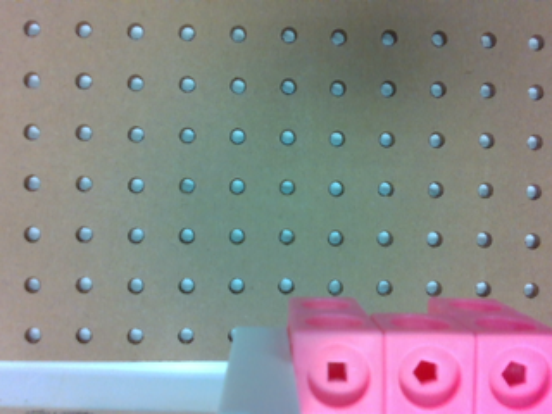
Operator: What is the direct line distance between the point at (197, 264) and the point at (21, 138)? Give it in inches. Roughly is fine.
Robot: Straight line: 4 inches.
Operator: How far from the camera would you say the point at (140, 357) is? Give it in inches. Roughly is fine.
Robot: I'd estimate 11 inches.
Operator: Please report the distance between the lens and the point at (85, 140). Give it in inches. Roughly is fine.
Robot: Approximately 10 inches.
